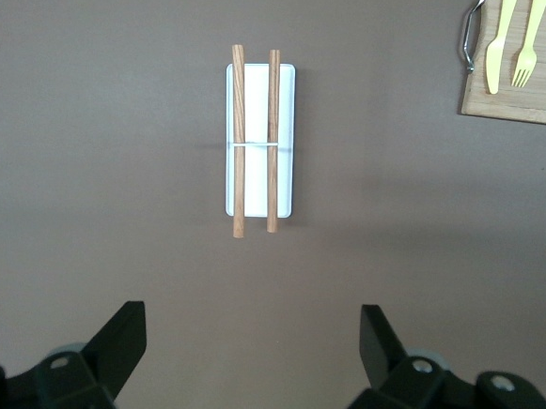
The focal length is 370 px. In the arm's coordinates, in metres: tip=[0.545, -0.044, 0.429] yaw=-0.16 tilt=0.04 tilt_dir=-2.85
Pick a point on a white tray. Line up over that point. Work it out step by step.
White tray: at (256, 71)
Where the gripper would land: (280, 199)
Error right in the picture ≈ -0.032 m
Error up in the picture ≈ 0.193 m
Picture right, in the arm's axes = (cos(yaw), sin(yaw)) = (cos(-0.16), sin(-0.16)) = (0.987, -0.159)
Picture up, in the arm's axes = (-sin(yaw), cos(yaw)) = (0.159, 0.987)
Move = error right · picture right + error up · picture up = -0.032 · (0.987, -0.159) + 0.193 · (0.159, 0.987) = (-0.001, 0.196) m
Target = tip + move = (0.545, -0.044) + (-0.001, 0.196) = (0.544, 0.152) m
Length of the move = √((-0.001)² + 0.196²) = 0.196 m
Lined up before the move (within 0.02 m)? 0.196 ≥ 0.02, so no
